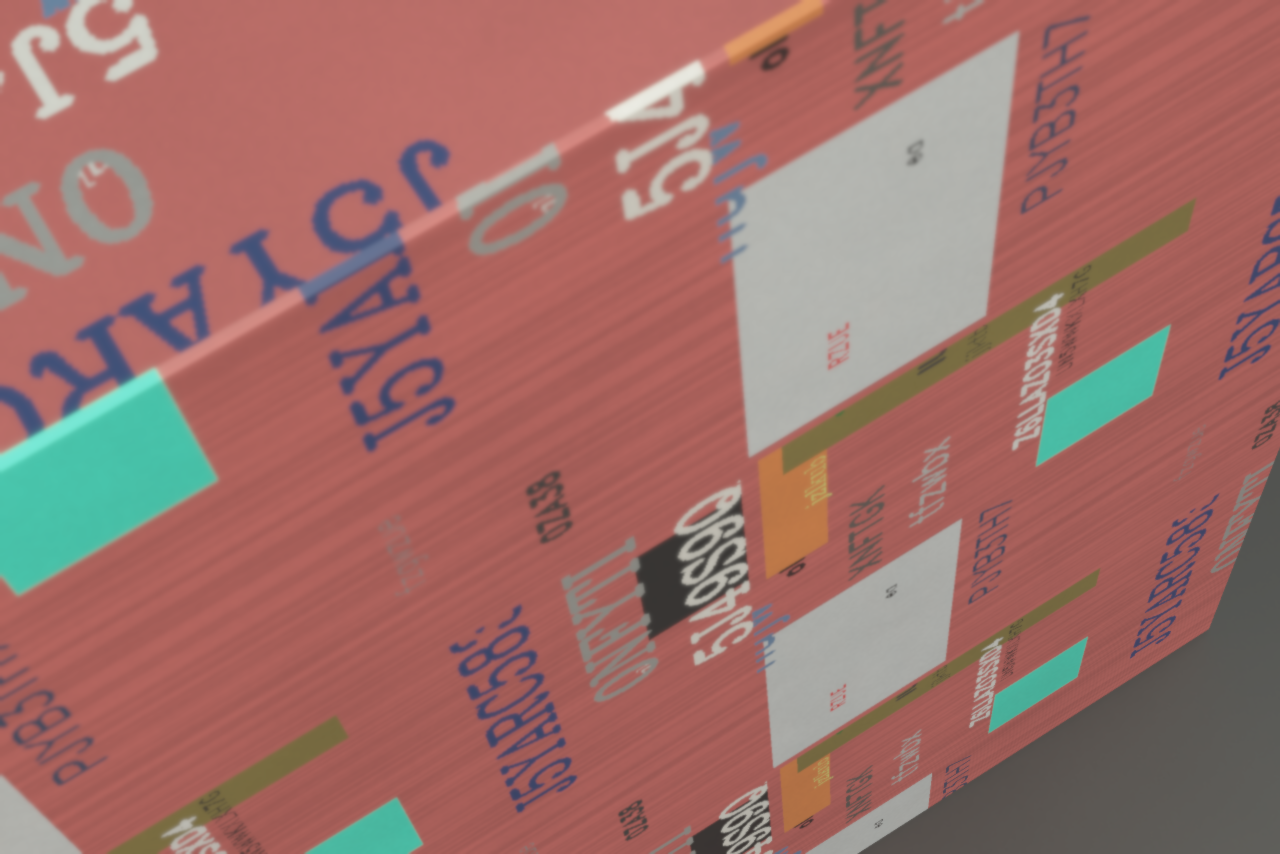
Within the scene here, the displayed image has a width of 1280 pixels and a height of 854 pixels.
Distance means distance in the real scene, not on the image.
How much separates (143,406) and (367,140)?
2.8 centimetres

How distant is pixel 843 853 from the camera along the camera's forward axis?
44.1 cm

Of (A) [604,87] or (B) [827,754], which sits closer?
(A) [604,87]

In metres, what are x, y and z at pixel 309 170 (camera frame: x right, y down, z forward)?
(-0.027, -0.021, 0.197)

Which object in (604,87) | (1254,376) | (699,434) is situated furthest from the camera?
(1254,376)

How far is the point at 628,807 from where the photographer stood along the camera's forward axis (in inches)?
13.65

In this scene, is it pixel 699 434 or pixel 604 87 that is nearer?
pixel 604 87

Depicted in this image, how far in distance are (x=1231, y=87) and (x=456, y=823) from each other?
0.132 m

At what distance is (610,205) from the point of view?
208mm

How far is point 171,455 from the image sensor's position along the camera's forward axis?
200 mm

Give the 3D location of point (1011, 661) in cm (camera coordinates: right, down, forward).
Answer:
(6.1, 3.8, 40.0)

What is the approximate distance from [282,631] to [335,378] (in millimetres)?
42

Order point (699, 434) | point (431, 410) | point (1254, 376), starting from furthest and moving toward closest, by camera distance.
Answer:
point (1254, 376) → point (699, 434) → point (431, 410)

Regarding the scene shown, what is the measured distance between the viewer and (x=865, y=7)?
0.205 m

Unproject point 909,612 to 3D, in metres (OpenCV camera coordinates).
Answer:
(0.038, 0.026, 0.347)

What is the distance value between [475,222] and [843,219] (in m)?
0.050

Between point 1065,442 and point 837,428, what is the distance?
60mm

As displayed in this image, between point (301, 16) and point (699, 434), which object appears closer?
point (301, 16)

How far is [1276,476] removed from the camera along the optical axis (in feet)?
1.553

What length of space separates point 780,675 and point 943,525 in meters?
0.032

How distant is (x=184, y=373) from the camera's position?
7.55 inches

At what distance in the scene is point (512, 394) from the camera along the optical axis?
8.88 inches

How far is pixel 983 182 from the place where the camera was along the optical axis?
246 millimetres
